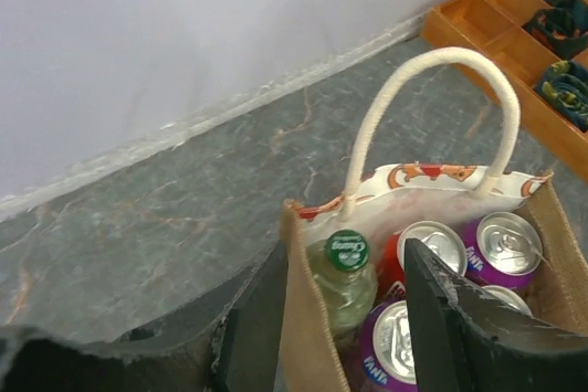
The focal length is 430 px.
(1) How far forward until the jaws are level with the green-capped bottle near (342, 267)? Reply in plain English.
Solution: I'd say 0.044 m.
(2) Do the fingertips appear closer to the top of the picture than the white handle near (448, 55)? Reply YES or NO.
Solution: NO.
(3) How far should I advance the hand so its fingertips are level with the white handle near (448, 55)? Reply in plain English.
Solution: Roughly 0.131 m.
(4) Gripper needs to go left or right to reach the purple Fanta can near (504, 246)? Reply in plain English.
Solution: Going by the photo, right.
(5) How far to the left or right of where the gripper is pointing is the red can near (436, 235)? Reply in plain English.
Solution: Estimate: 0.069 m right.
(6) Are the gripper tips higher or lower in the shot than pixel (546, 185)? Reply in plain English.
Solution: In the shot, the gripper tips appear lower than pixel (546, 185).
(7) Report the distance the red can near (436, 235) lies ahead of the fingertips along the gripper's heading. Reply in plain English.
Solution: About 0.103 m along the axis.
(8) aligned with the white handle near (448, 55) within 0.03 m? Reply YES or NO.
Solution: NO
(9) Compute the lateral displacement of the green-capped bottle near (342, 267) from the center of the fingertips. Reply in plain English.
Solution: That's 0.002 m left.
